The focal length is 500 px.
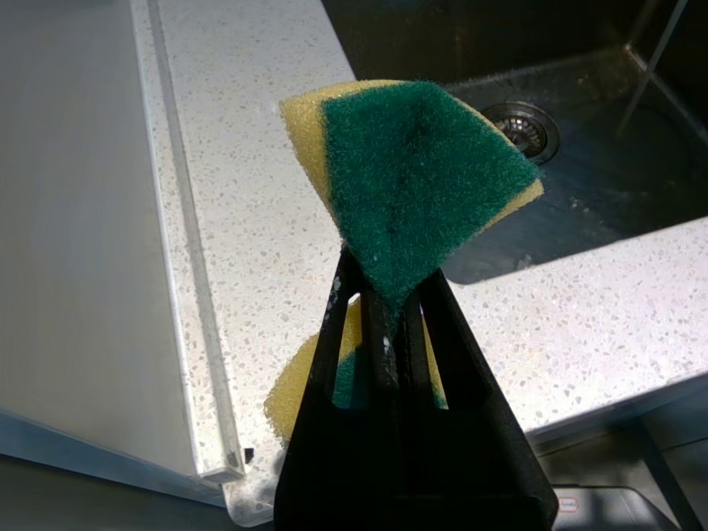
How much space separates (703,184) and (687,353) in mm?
443

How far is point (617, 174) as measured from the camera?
667 millimetres

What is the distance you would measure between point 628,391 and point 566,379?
0.036 metres

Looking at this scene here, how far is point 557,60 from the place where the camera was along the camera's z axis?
75.7 centimetres

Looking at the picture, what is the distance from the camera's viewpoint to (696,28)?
0.683m

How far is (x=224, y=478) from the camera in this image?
27.6 centimetres

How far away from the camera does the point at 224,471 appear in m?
0.269

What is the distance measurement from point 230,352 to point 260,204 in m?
0.119

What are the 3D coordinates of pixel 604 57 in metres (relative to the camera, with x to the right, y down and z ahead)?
(0.375, -0.312, 0.765)

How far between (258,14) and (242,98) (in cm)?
11.8

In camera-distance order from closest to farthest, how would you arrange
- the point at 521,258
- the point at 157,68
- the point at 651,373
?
1. the point at 651,373
2. the point at 157,68
3. the point at 521,258

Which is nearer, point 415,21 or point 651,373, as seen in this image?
point 651,373

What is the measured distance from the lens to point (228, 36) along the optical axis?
0.485 meters

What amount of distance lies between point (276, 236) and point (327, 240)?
1.48 inches

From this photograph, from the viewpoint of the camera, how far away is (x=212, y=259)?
1.168 ft

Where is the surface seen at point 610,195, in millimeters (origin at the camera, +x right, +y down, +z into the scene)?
(327, -89, 650)

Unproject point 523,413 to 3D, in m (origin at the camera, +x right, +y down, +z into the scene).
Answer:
(0.098, 0.086, 0.290)

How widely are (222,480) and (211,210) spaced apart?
0.637ft

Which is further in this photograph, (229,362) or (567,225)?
(567,225)

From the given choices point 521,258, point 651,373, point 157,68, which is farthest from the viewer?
point 521,258

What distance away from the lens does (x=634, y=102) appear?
729 millimetres

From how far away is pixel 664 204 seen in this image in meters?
0.638
